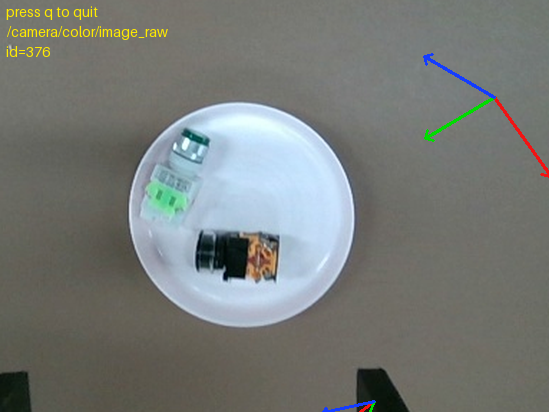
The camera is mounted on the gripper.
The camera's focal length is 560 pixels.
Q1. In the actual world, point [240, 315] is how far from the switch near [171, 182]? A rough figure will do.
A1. 13 cm

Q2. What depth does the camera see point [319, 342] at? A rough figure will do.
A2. 48 cm

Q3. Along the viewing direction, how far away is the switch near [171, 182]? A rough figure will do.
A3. 44 cm

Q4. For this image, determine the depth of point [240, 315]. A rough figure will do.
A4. 47 cm

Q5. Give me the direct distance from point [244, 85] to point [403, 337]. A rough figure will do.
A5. 25 cm

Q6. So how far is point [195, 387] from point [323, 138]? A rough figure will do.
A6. 24 cm

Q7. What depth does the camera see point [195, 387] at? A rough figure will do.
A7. 49 cm

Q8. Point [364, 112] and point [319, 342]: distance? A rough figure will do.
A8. 20 cm

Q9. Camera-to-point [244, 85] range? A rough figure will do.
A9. 45 cm

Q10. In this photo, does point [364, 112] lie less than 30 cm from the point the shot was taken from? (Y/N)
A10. N

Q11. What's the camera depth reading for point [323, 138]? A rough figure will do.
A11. 45 cm

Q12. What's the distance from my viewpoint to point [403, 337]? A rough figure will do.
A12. 47 cm

